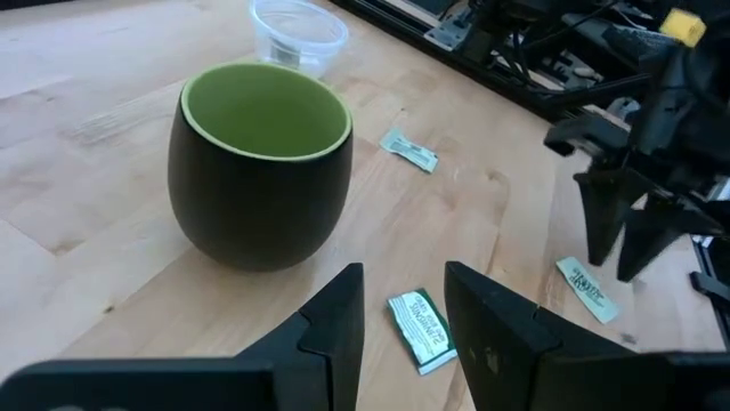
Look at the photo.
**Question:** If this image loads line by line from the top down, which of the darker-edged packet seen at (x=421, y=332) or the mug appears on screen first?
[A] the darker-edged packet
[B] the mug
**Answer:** [B] the mug

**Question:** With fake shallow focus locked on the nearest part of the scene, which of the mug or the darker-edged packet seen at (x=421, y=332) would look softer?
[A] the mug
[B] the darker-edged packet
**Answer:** [B] the darker-edged packet

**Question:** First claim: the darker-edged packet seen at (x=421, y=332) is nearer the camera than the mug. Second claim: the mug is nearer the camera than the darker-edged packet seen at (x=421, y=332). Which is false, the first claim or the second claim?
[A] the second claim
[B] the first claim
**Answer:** [B] the first claim

